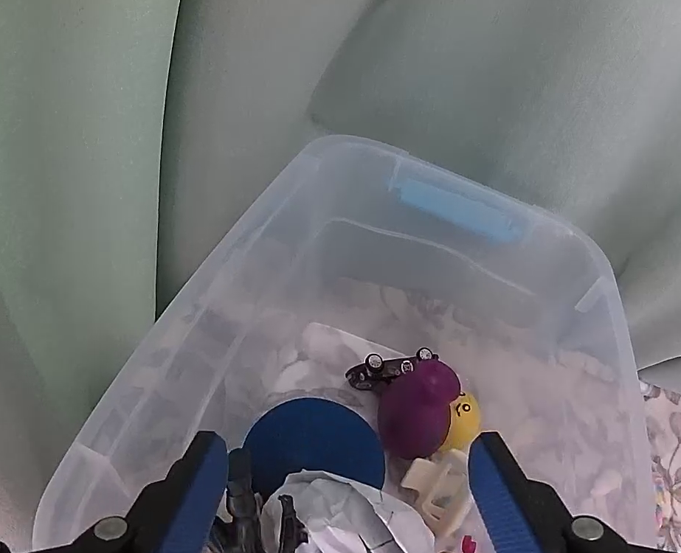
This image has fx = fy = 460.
By what amount is point (623,126) deeper than point (300,478) in cm?
approximately 6.4 cm
I'd like the distance from the camera to point (631,418). [cm]
approximately 16.7 cm
hey which is further back, point (103,537) or point (223,5)
point (223,5)
Would you say point (342,489) or point (562,442) is farther from the camera?
point (562,442)
How far is point (342,489) located from point (631,418) in cm?
approximately 13.4 cm
Find the distance between point (223,5) and point (103,537). [cm]
approximately 24.4 cm
How long would a straight line from point (300,478) to point (623,126) be in cm?
approximately 28.7 cm
